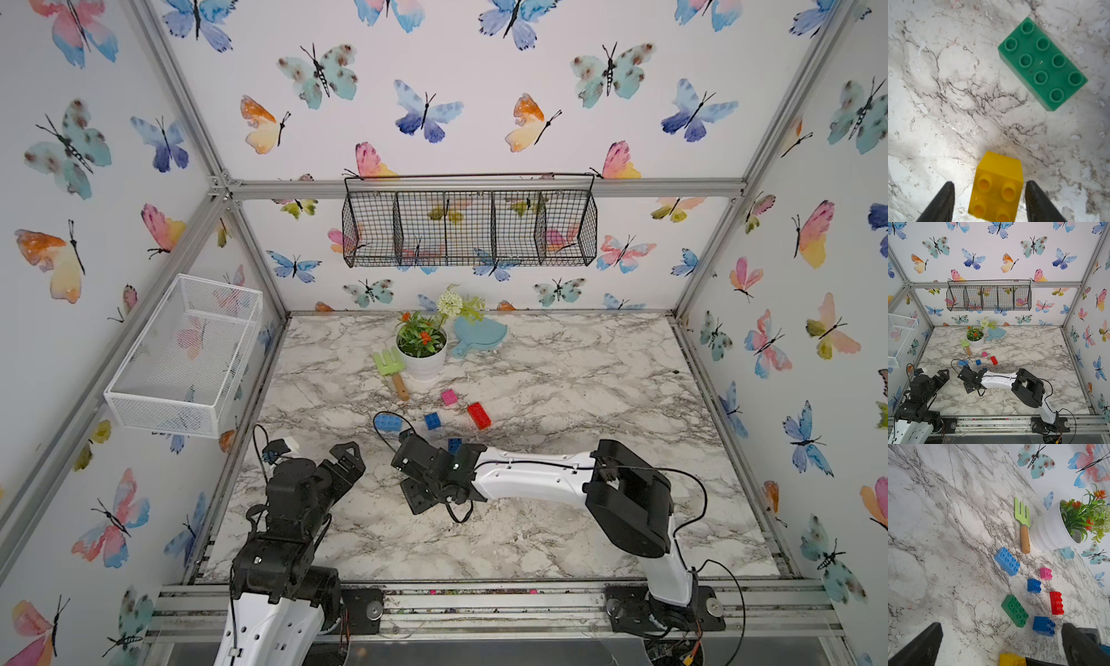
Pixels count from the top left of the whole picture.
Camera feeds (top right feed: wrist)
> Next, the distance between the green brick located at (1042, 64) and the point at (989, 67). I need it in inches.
Somewhere around 1.9 in.
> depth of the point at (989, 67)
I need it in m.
Close to 0.129 m.
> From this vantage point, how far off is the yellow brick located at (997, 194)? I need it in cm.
It's roughly 8.8 cm from the lens.
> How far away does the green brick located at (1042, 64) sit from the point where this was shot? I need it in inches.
The camera is 4.2 in from the green brick located at (1042, 64).
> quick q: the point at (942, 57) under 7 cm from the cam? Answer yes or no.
no
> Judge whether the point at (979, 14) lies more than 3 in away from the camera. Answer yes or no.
yes
